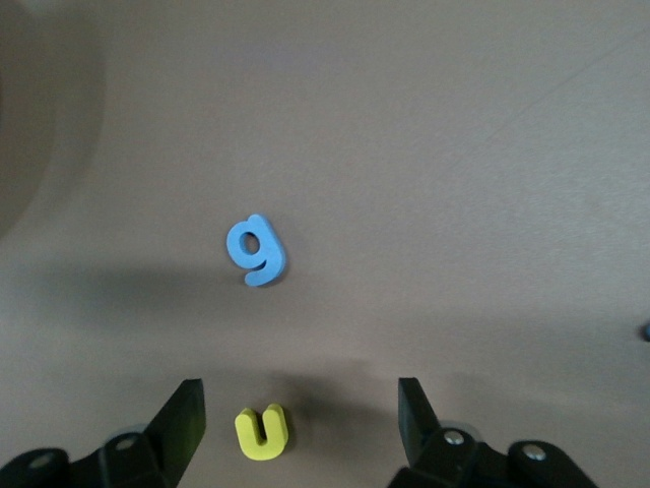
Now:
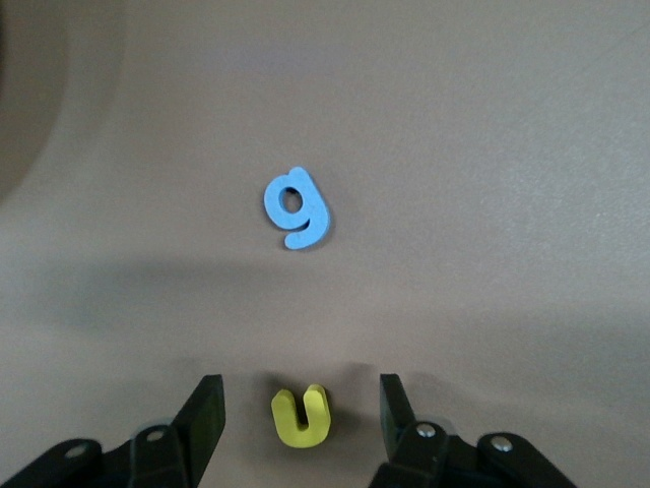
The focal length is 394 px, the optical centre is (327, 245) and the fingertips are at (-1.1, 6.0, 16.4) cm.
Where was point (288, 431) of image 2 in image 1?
[250, 445]
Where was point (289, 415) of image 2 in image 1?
[251, 431]
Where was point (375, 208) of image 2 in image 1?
[325, 249]
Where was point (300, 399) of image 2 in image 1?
[260, 417]
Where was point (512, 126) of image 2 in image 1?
[441, 177]
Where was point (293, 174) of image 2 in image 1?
[251, 220]
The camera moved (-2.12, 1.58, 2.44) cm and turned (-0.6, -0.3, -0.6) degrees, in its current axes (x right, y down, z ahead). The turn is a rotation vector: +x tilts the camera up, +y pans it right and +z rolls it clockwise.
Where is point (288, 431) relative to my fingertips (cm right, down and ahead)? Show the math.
Match in image 1: (250, 445)
Lens distortion: small
With the camera's turn undone = (250, 445) rotated by (0.6, 0.3, 0.6) degrees = (250, 439)
Parallax in x = 250 − 288 = -38 px
Pixels from centre = 250 − 327 = -77 px
Depth = (focal length × move right − pixels from centre × move ahead) ÷ parallax = (394 × (-2.12) − (-77) × 2.44) ÷ (-38) = (-835.28 − (-187.88)) ÷ (-38) = -647.4 ÷ (-38) = 17.0 cm
Right of the camera = (x − centre x) × depth ÷ focal length = (288 − 327) × 17.0 ÷ 394 = -1.7 cm
Down from the camera = (y − centre y) × depth ÷ focal length = (431 − 245) × 17.0 ÷ 394 = 8.0 cm
From the fingertips = (right, down, depth) − fingertips = (-1.7, 8.0, 17.0) − (-1.1, 6.0, 16.4) = (-0.6, 2.0, 0.6) cm
Between the fingers? no
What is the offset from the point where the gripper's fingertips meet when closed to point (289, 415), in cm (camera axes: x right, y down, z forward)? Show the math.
Match in image 1: (251, 431)
Lens distortion: small
With the camera's turn undone = (251, 431) rotated by (0.6, 0.3, 0.6) degrees = (252, 425)
Parallax in x = 252 − 289 = -37 px
Pixels from centre = 252 − 327 = -75 px
Depth = (focal length × move right − pixels from centre × move ahead) ÷ parallax = (394 × (-2.12) − (-75) × 2.44) ÷ (-37) = (-835.28 − (-183)) ÷ (-37) = -652.28 ÷ (-37) = 17.6 cm
Right of the camera = (x − centre x) × depth ÷ focal length = (289 − 327) × 17.6 ÷ 394 = -1.7 cm
Down from the camera = (y − centre y) × depth ÷ focal length = (415 − 245) × 17.6 ÷ 394 = 7.6 cm
From the fingertips = (right, down, depth) − fingertips = (-1.7, 7.6, 17.6) − (-1.1, 6.0, 16.4) = (-0.6, 1.6, 1.2) cm
Between the fingers? maybe
